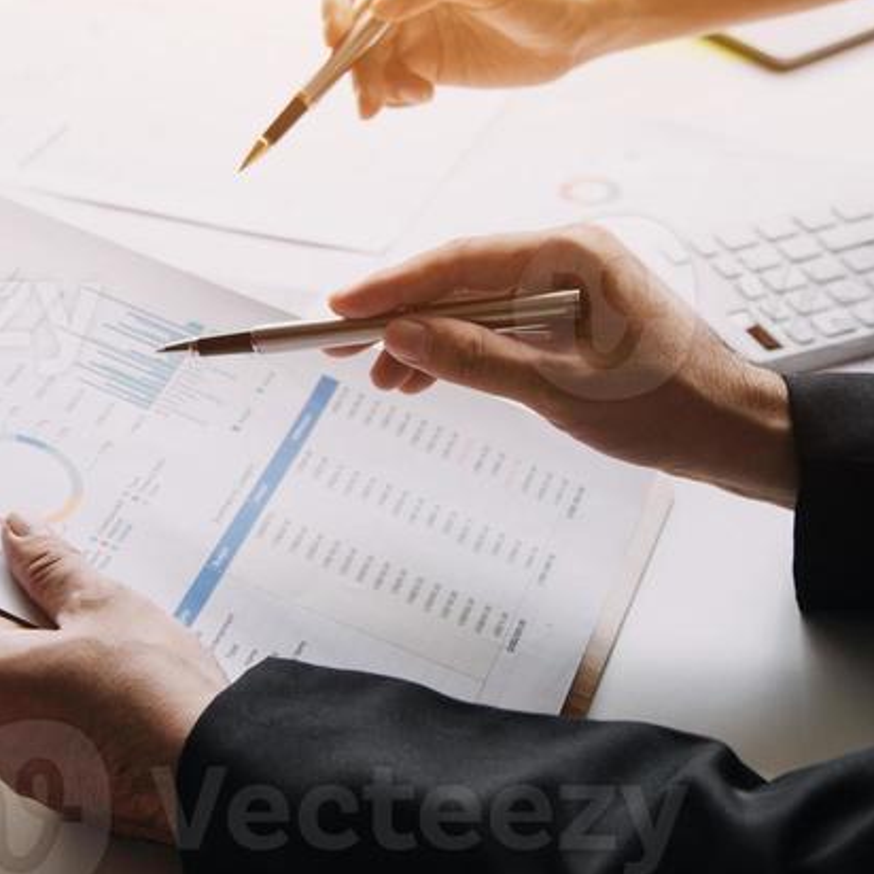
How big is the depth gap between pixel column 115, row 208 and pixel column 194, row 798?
281 millimeters.

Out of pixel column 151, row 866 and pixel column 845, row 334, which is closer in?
Pixel column 151, row 866.

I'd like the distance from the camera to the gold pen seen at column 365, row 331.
1040 millimeters.

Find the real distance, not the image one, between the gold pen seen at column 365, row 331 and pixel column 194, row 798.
182 millimeters.

